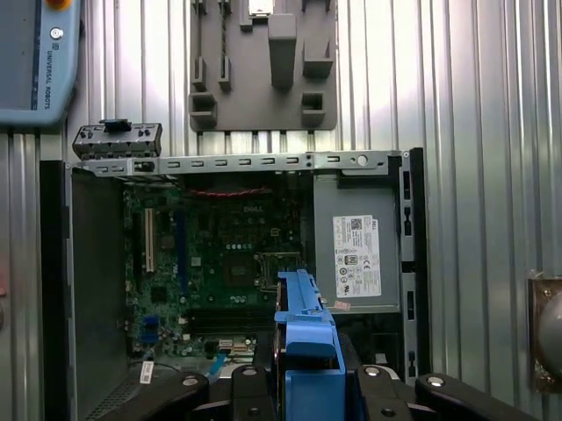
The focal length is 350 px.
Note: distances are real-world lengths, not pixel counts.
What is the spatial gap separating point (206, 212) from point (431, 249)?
0.316 m

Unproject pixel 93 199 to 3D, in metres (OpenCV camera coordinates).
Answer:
(-0.208, -0.017, 0.382)

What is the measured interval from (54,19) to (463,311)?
0.689m

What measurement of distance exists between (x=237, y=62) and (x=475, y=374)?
0.550 m

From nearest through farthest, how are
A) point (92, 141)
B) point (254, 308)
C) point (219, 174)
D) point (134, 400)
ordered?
point (134, 400), point (219, 174), point (92, 141), point (254, 308)

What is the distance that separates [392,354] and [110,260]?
0.340m

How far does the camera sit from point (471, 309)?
48.1 centimetres

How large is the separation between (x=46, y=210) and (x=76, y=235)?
35mm

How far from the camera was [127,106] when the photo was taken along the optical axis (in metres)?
0.496

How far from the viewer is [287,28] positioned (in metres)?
0.349

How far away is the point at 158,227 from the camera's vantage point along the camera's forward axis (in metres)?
0.471

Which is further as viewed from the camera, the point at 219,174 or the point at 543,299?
the point at 543,299

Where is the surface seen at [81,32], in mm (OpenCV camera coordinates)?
(-289, -264, 497)

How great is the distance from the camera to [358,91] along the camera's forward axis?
1.614ft

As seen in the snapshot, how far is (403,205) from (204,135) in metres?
0.299

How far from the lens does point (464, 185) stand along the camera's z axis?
19.13 inches

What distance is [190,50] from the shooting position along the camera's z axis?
0.494 metres

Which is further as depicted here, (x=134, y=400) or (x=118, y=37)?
(x=118, y=37)

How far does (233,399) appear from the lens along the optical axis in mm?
94

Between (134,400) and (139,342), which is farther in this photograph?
(139,342)

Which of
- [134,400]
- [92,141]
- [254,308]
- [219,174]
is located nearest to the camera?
[134,400]

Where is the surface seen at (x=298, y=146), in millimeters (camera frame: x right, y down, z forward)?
(24, -96, 490)

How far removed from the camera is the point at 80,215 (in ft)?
1.136
